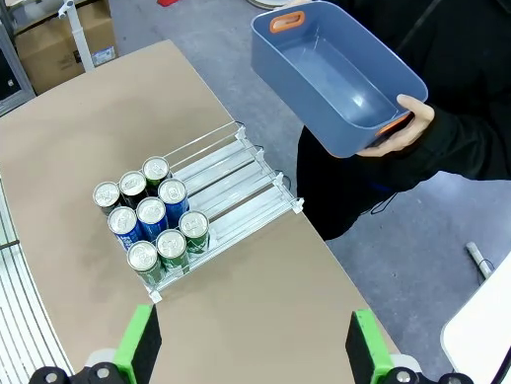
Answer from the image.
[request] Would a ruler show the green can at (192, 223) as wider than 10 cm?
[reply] no
